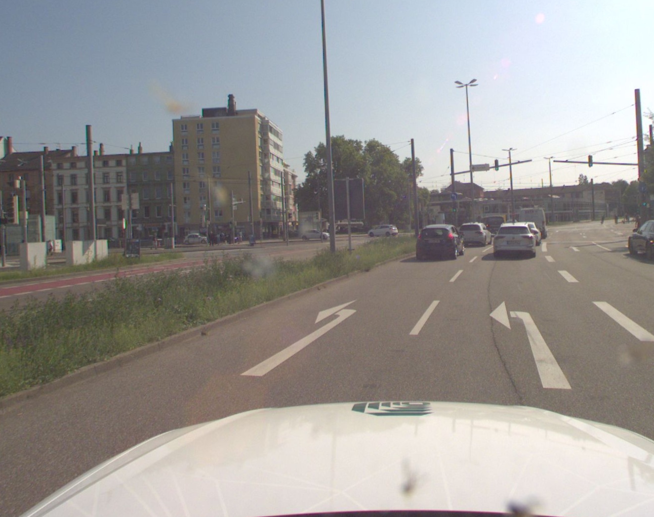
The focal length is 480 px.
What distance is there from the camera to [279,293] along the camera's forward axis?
398 inches

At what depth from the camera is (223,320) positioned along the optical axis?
788cm

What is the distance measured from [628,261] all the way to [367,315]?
12.6 m

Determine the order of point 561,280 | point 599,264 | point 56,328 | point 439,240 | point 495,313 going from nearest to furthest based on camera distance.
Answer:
point 56,328 < point 495,313 < point 561,280 < point 599,264 < point 439,240

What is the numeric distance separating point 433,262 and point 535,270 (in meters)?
4.33

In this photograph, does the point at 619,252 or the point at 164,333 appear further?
the point at 619,252

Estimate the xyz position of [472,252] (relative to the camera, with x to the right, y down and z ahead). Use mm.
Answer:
(7258, -293, 22807)

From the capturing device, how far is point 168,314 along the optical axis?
7380mm

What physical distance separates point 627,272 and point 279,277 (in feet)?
31.6

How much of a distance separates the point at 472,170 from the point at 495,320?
30984 mm

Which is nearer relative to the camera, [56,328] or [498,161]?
[56,328]

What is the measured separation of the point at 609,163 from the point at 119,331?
36.2 meters

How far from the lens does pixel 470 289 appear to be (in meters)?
10.7

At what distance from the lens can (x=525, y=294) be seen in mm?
9581

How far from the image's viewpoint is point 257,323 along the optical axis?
796cm

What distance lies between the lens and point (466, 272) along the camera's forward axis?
13691 millimetres

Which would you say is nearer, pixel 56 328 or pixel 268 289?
pixel 56 328

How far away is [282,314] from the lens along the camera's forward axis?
8527 millimetres

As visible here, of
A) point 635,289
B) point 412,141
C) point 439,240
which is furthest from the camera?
point 412,141

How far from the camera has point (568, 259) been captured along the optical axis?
17397 millimetres

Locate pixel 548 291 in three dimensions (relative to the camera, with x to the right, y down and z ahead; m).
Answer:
(4.80, 0.71, 9.87)

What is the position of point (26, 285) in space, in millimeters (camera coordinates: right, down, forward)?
(-9598, 810, 17055)

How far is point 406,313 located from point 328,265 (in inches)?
222
